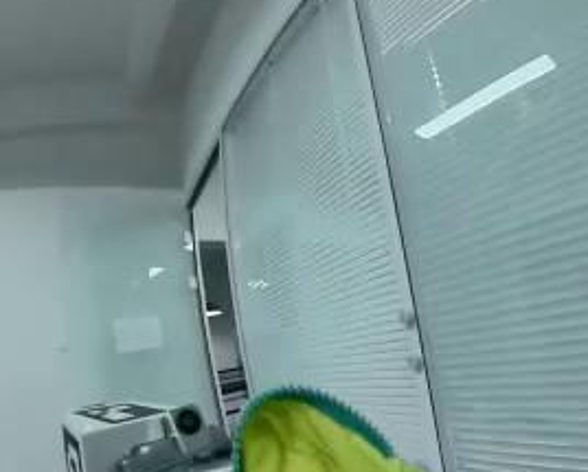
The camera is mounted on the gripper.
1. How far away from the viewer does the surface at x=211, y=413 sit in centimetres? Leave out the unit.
212.8
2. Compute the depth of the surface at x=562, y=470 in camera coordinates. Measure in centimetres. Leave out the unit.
31.6
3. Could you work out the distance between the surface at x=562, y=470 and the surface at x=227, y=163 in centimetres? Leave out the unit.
185.5
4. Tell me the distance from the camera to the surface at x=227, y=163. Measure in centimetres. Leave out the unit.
183.8
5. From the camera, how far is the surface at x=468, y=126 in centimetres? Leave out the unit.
57.1
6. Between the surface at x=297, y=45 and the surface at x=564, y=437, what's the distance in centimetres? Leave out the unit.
143.4
